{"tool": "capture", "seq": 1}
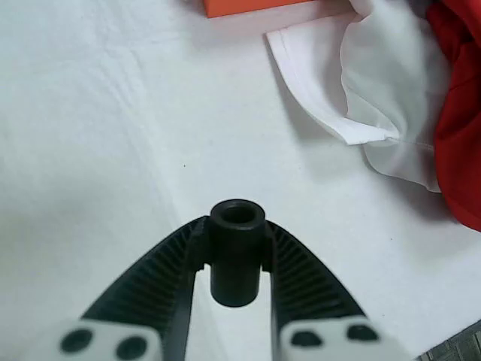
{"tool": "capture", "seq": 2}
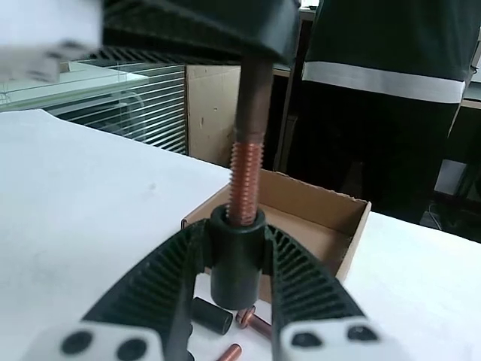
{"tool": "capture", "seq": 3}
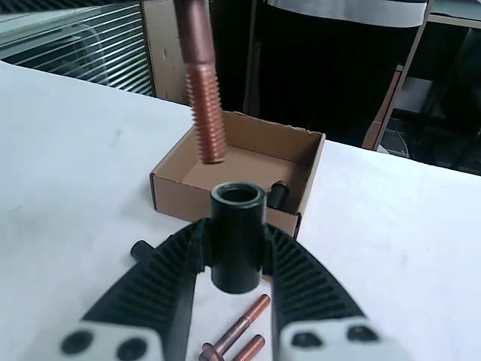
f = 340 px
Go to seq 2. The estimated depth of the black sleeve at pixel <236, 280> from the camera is 13 centimetres.
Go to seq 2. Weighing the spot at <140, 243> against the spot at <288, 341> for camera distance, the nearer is the spot at <288, 341>.
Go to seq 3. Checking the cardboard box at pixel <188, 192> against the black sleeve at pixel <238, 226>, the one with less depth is the black sleeve.
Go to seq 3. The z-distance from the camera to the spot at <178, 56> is 126 centimetres.
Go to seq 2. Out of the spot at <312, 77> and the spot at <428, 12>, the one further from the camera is the spot at <312, 77>.
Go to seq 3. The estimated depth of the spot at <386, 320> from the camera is 28 centimetres.
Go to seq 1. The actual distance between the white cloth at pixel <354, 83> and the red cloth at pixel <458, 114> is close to 7 centimetres.
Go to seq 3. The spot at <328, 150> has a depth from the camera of 48 centimetres.
